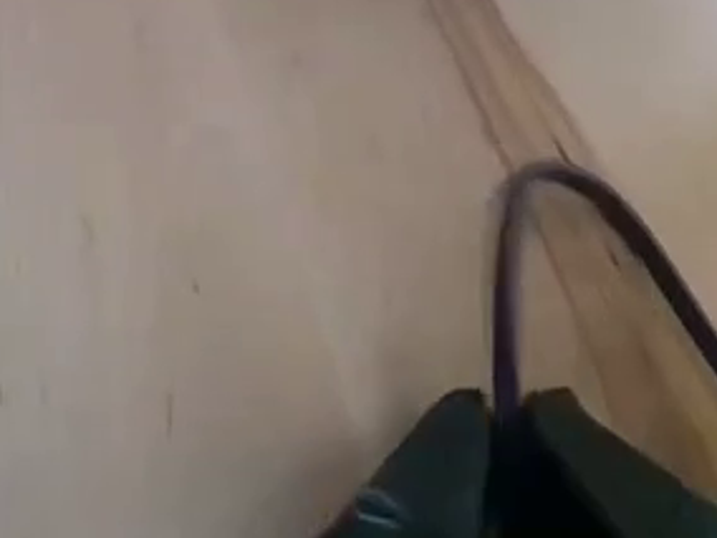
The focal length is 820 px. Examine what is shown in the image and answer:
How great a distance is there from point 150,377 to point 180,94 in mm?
39

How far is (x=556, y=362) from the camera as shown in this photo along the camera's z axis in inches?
4.13

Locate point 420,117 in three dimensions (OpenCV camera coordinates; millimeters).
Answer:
(9, -21, 117)

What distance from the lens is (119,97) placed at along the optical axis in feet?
0.374

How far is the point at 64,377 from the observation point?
0.100 metres

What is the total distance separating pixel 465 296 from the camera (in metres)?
0.107

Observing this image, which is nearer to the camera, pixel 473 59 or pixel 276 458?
pixel 276 458

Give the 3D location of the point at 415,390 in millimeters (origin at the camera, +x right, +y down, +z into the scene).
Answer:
(7, 15, 102)

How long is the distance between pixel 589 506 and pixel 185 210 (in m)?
0.063

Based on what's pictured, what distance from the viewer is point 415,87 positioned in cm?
11.8

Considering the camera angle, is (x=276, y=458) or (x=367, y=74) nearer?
(x=276, y=458)

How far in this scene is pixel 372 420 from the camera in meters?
0.100

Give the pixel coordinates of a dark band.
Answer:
(705, 332)

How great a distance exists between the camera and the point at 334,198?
0.111 m

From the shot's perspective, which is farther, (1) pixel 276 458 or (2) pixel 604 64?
(2) pixel 604 64

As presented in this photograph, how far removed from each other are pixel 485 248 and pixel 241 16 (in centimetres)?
4.9

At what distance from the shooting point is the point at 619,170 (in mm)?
116

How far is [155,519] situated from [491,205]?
0.058 m
